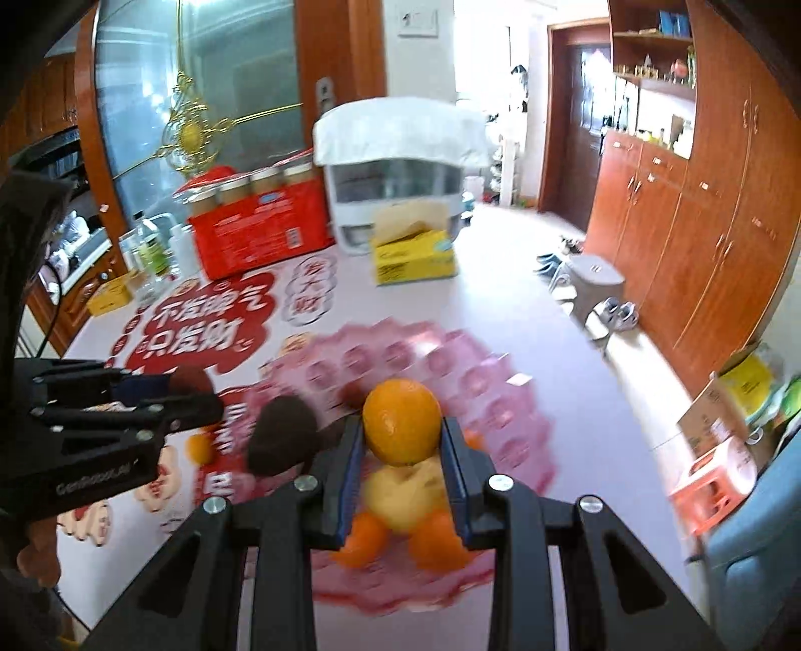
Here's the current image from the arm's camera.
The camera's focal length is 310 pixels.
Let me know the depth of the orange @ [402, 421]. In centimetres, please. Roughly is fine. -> Approximately 11 centimetres.
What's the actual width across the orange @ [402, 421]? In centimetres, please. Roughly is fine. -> Around 3 centimetres, I'd say.
